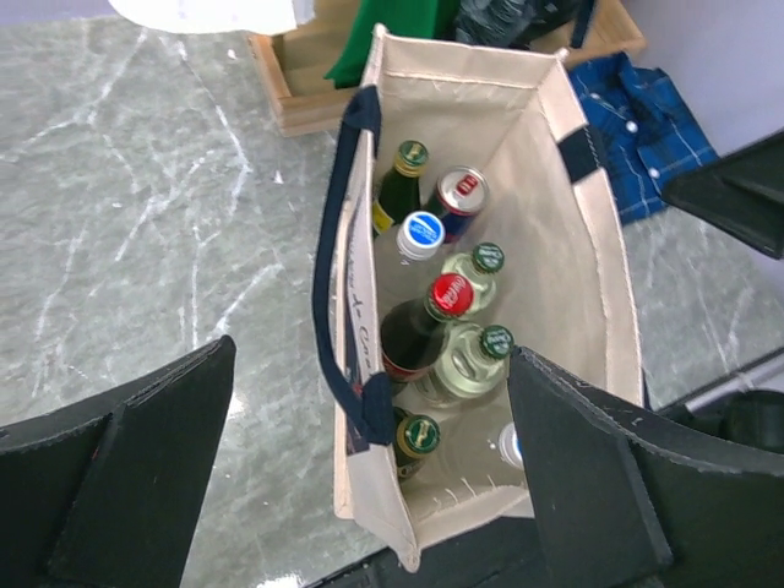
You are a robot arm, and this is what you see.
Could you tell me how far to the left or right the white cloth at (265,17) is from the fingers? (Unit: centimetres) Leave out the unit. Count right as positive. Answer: -7.3
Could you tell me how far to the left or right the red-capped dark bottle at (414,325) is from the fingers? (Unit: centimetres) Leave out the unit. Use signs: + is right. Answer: +2.1
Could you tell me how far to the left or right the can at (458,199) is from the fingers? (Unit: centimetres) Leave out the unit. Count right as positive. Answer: +6.7
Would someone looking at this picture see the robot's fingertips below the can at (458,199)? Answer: yes
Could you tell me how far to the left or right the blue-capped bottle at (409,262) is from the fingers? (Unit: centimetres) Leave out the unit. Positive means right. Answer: +1.8
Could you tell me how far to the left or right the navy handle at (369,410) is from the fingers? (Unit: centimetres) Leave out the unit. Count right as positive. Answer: -0.5
